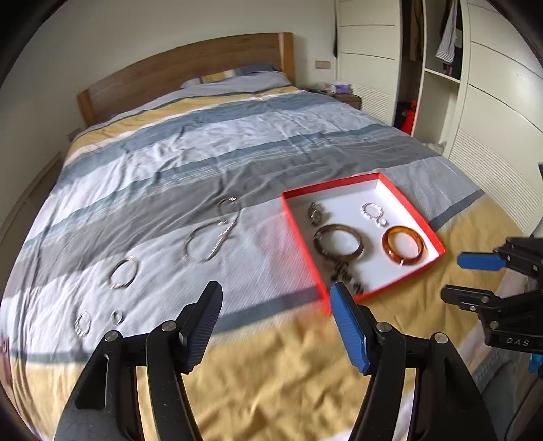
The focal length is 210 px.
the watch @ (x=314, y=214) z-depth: 14 inches
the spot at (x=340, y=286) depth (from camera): 4 inches
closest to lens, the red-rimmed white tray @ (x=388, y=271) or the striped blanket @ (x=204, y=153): The red-rimmed white tray
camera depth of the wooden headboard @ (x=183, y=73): 45 inches
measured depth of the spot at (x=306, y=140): 22 inches
